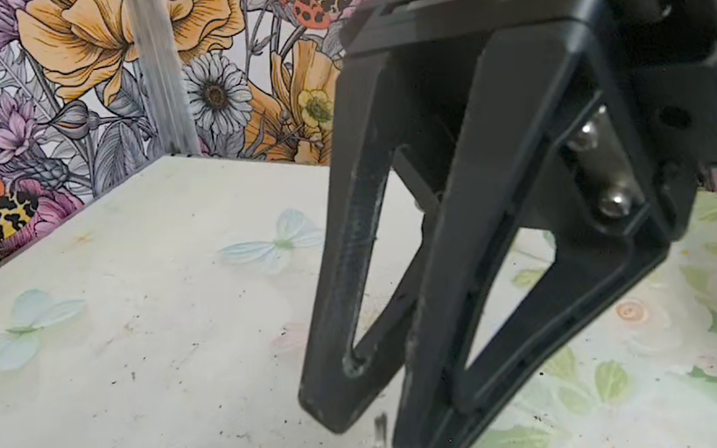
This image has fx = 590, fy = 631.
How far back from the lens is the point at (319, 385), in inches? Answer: 5
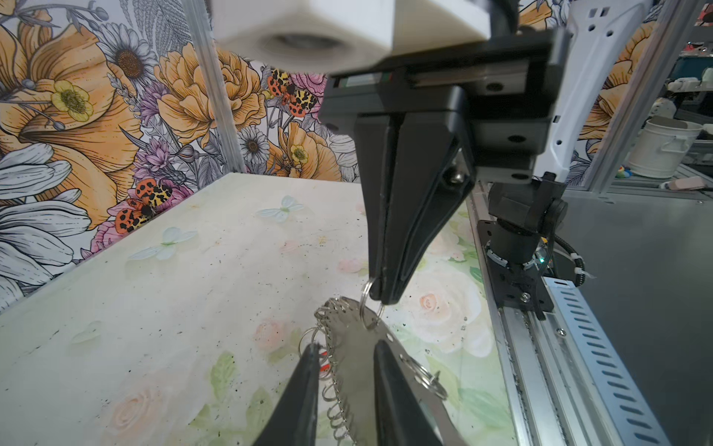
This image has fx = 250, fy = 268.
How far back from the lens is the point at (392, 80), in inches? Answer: 4
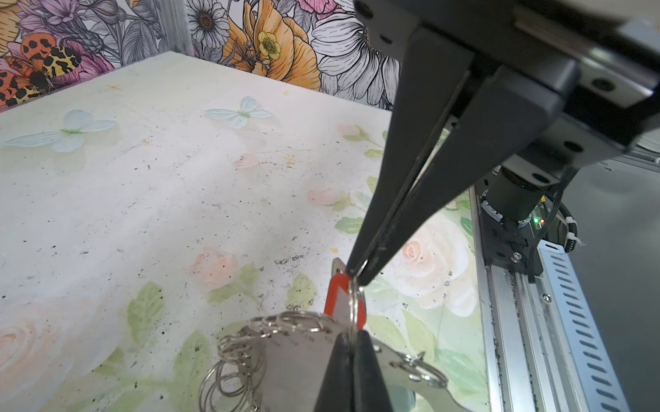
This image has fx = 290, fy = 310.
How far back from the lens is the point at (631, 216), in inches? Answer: 18
